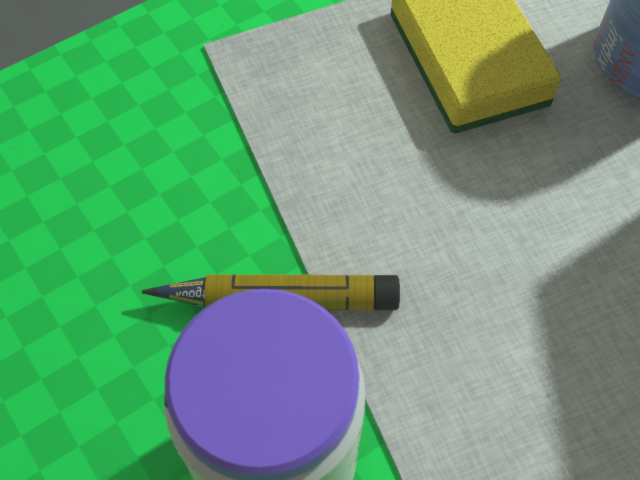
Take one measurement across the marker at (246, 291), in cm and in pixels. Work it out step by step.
Physical size ≈ 12.3 cm
Edges: (142, 291), (399, 293)
Apparent size = √((399 - 142)² + (293 - 291)²) = 257 px
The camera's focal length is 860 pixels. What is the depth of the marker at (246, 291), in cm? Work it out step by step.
Distance = focal length · physical size / apparent size = 860 · 12.3 / 257 = 41.2 cm
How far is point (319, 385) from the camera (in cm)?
28.3
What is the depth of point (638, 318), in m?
0.42
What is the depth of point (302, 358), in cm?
28.8
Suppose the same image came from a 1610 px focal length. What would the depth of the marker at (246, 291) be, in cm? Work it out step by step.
Distance = focal length · physical size / apparent size = 1610 · 12.3 / 257 = 77.1 cm
